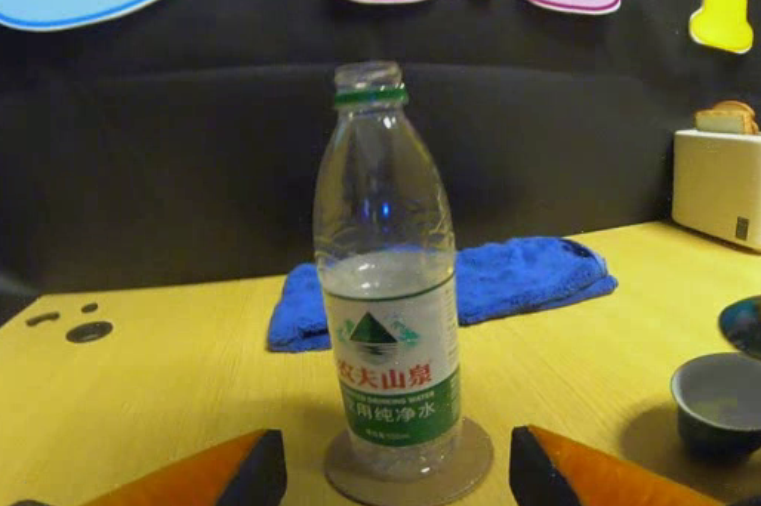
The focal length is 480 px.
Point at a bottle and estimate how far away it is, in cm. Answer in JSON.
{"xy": [385, 228], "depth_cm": 17.8}
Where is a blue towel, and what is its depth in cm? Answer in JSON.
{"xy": [530, 272], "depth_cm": 46.2}
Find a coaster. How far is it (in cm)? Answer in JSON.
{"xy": [418, 494], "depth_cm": 20.0}
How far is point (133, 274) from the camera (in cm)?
49.0
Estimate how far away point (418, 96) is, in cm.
48.2
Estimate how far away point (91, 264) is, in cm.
47.0
